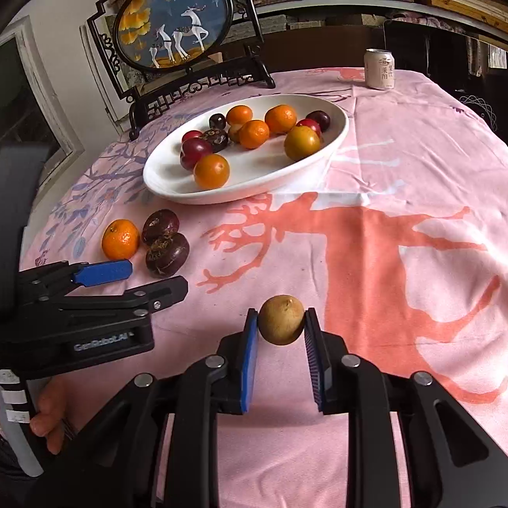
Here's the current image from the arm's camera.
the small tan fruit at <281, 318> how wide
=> 2.1 cm
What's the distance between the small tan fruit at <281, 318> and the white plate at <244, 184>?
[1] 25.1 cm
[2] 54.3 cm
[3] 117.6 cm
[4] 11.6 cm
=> [4]
